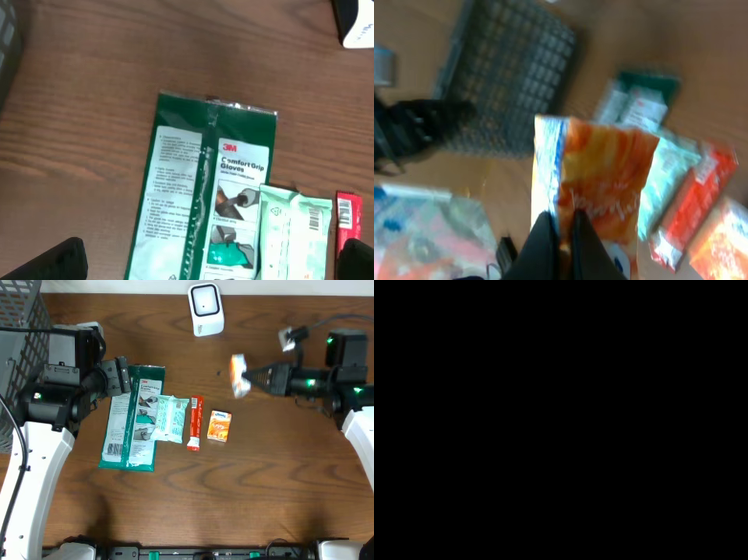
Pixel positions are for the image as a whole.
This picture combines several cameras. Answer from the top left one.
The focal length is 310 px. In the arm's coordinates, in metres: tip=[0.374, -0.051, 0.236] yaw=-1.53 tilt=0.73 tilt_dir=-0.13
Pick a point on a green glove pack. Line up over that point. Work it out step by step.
Green glove pack: pixel (208, 203)
Where the gripper would land: (174, 236)
Error right in the picture ≈ 0.033 m
Error up in the picture ≈ 0.034 m
Picture right, in the arm's axes = (cos(yaw), sin(yaw)) = (cos(-1.53), sin(-1.53)) = (0.041, -0.999)
Picture up, in the arm's axes = (-sin(yaw), cos(yaw)) = (0.999, 0.041)
Move = error right × picture right + error up × picture up = 0.033 × (0.041, -0.999) + 0.034 × (0.999, 0.041) = (0.035, -0.032) m
Goal = tip + move = (0.374, -0.051) + (0.035, -0.032) = (0.409, -0.083) m
Distance to move = √(0.035² + (-0.032)²) = 0.047 m
Lined up to begin with (within 0.02 m)? 0.047 ≥ 0.02, so no
